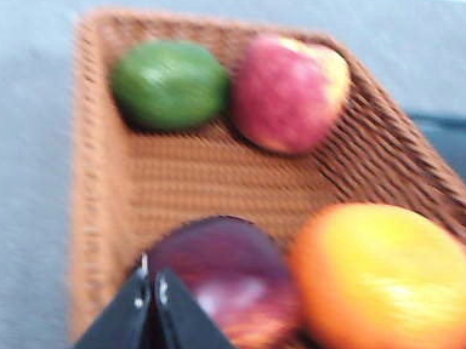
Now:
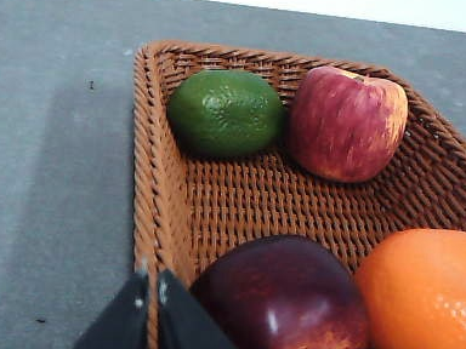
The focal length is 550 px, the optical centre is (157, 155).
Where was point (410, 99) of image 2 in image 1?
[351, 68]
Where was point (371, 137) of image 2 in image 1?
[311, 109]
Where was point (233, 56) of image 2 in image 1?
[177, 24]
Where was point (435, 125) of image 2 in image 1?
[373, 94]
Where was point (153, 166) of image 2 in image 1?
[90, 148]
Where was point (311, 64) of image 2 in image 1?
[254, 33]
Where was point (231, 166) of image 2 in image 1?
[174, 138]
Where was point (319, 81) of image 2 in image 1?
[262, 53]
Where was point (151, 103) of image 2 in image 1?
[90, 79]
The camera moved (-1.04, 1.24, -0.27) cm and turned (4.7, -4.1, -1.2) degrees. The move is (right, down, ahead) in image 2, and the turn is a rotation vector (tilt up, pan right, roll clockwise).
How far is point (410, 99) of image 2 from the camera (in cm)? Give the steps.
Match in image 1: (351, 68)
Lens distortion: small
Without the rotation = (351, 68) rotated by (-4.7, 4.1, 1.2) degrees = (396, 117)
Disparity in y = 117 − 99 = 18 px
Pixels from centre = 117 − 155 = -38 px
Depth = (focal length × move down − pixels from centre × move ahead) ÷ disparity = (550 × 1.24 − (-38) × (-0.27)) ÷ 18 = (682 − 10.26) ÷ 18 = 671.74 ÷ 18 = 37.3 cm
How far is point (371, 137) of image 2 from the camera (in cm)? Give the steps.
Match in image 1: (311, 109)
Lens distortion: small
Without the rotation = (311, 109) rotated by (-4.7, 4.1, 1.2) degrees = (354, 157)
Disparity in y = 157 − 137 = 20 px
Pixels from centre = 157 − 155 = 2 px
Depth = (focal length × move down − pixels from centre × move ahead) ÷ disparity = (550 × 1.24 − 2 × (-0.27)) ÷ 20 = (682 − (-0.54)) ÷ 20 = 682.54 ÷ 20 = 34.1 cm
